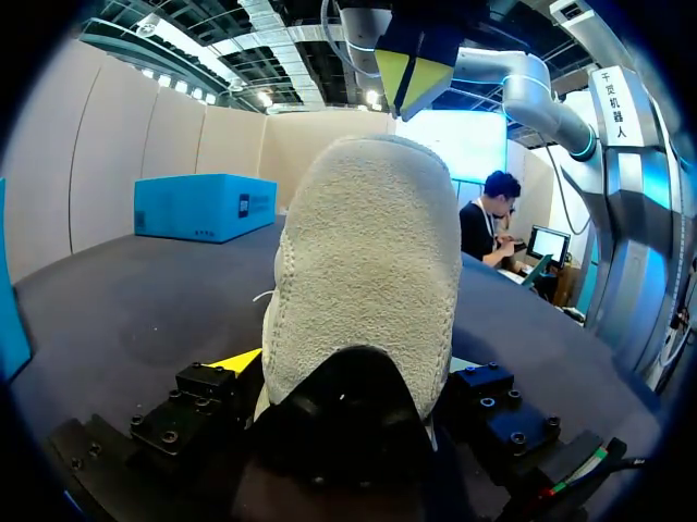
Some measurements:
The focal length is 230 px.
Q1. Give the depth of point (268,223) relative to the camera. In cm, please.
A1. 69.4

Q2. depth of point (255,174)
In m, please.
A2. 2.522

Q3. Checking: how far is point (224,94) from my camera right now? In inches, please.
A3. 151.7

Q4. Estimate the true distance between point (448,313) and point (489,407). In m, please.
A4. 0.037

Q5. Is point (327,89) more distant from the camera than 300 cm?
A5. yes

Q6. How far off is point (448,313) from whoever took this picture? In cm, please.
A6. 7.1

